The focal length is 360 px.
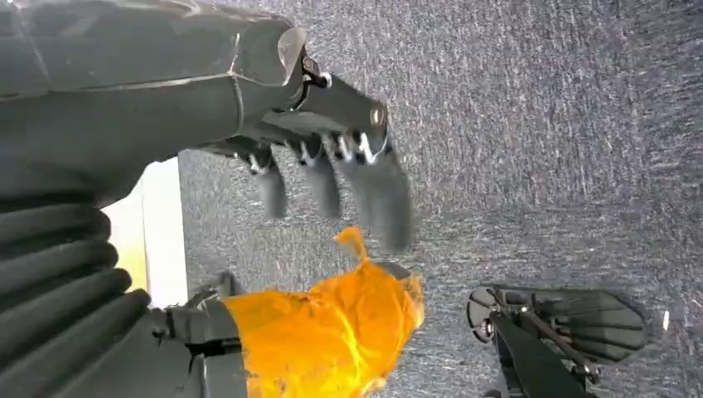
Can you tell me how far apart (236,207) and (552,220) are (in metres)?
0.851

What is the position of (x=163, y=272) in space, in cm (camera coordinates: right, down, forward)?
(-70.8, 26.2, 129.0)

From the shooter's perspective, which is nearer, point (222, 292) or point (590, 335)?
point (590, 335)

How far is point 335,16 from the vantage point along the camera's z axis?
76.0 centimetres

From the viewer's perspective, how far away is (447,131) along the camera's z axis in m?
0.620

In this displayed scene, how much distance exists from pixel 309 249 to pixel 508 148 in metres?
0.514

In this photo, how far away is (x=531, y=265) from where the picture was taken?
54.6 cm

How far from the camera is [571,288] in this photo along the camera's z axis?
512mm

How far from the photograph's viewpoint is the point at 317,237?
0.849m

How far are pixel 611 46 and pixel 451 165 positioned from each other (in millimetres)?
273

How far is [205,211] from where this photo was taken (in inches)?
47.15

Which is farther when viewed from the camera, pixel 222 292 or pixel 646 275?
pixel 222 292

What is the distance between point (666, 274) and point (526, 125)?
0.264m

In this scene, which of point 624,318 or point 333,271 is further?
point 333,271

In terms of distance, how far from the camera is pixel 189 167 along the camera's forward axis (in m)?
1.246

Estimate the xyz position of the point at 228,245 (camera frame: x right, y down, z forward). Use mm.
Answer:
(-405, 139, 1113)

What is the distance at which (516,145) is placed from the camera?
547mm

